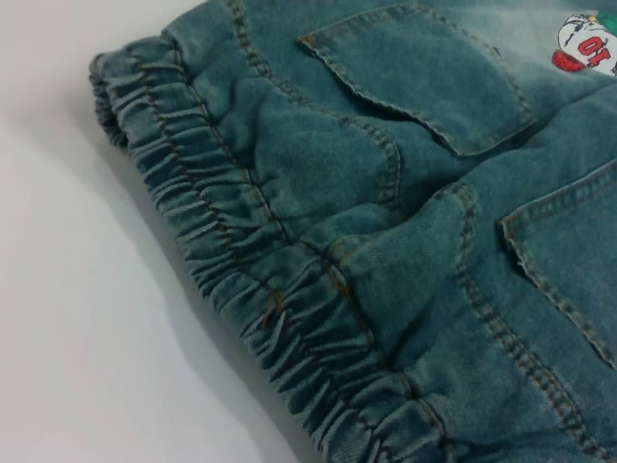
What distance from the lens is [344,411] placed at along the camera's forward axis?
21.3 centimetres

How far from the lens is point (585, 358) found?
0.839ft

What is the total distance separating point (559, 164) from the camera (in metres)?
0.31

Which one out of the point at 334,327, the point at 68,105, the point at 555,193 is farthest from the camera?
the point at 555,193

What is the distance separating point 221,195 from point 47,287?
0.248 feet

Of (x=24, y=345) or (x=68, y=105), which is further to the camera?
(x=68, y=105)

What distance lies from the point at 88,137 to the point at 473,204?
174 millimetres

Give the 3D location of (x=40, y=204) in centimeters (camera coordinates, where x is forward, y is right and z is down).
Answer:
(23.3, -10.3, -1.2)

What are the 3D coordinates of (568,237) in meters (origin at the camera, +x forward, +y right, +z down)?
(0.295, 0.133, 0.002)

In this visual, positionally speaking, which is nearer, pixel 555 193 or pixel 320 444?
pixel 320 444

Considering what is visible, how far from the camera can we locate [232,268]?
23.1 cm

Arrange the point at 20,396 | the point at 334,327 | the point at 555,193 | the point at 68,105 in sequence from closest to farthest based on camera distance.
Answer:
the point at 20,396 < the point at 334,327 < the point at 68,105 < the point at 555,193

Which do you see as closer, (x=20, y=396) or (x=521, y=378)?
(x=20, y=396)

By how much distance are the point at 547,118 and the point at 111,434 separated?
0.970 ft

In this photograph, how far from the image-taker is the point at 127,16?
30.0 centimetres

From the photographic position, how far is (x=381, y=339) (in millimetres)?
228

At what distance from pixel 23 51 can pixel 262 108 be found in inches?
4.34

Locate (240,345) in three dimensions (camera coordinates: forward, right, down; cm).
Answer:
(22.6, -2.4, 4.3)

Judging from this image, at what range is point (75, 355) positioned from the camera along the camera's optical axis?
20.6 cm

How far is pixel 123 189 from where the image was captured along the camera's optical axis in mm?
248

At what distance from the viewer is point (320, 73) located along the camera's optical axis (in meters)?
0.31

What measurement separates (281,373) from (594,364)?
0.14m

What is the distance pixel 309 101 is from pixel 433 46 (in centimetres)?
10.7
